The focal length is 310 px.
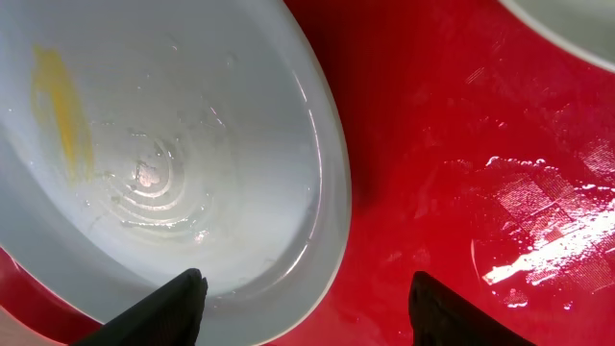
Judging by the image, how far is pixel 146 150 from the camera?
0.127 metres

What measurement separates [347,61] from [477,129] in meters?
0.047

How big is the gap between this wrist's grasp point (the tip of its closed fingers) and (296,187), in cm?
3.5

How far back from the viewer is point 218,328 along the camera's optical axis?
6.15 inches

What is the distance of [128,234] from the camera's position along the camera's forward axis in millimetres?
152

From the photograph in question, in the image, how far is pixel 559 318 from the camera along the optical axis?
0.117 m

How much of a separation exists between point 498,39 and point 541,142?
34mm

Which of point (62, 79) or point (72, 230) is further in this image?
point (72, 230)

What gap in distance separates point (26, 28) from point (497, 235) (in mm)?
195

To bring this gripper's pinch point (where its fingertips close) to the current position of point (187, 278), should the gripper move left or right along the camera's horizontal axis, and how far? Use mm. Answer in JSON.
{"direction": "left", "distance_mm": 32}

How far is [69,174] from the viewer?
5.76 inches

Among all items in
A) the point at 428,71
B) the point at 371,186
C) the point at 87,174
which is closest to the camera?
the point at 428,71

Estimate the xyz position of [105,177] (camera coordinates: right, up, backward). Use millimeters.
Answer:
(-91, -3, -141)

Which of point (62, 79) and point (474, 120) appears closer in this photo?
point (474, 120)

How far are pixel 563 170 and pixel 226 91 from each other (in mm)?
112

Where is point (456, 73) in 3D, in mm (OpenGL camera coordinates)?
(46, 30, -94)

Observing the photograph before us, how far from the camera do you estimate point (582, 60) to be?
8.5cm

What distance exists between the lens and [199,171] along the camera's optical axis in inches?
4.88

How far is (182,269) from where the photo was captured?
15.2cm

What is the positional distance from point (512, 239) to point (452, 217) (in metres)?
0.022

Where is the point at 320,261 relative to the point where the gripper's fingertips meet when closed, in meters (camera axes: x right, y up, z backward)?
(0.006, 0.001, -0.023)

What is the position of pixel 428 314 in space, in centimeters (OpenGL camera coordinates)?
(3.2, -3.7, -8.0)

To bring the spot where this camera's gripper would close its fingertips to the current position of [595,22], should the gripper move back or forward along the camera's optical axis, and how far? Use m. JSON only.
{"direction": "back", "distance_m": 0.017}

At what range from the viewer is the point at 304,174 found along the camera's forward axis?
0.111 meters

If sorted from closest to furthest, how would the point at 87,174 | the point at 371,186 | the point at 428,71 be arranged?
the point at 428,71
the point at 371,186
the point at 87,174

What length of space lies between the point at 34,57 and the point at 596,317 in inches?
9.29

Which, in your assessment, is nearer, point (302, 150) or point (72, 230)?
point (302, 150)
